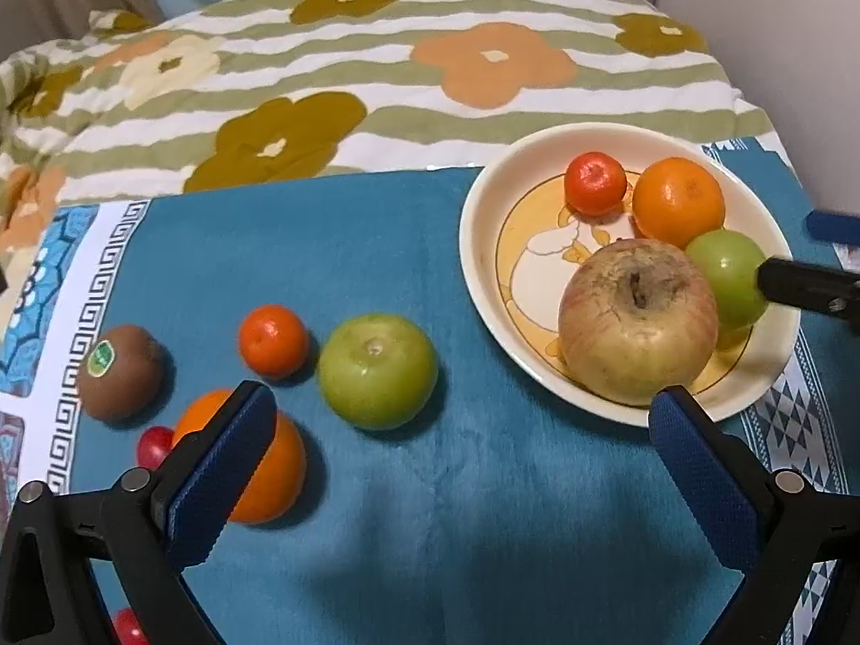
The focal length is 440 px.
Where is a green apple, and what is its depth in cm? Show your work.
Pixel: (378, 366)
Edge pixels: (329, 338), (425, 402)
Apparent size = √((425 - 329)² + (402 - 338)²) = 115 px
Real size ≈ 4.8 cm
Distance from the camera = focal length × real size / apparent size = 440 × 4.8 / 115 = 18.4 cm
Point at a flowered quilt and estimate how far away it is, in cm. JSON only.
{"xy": [382, 69], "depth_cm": 69.6}
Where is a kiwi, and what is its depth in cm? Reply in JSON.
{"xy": [123, 369], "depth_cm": 17.2}
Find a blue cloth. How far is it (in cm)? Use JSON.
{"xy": [497, 575], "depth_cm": 15.5}
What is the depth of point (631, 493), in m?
0.17
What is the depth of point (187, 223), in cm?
27.4
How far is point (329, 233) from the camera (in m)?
0.27
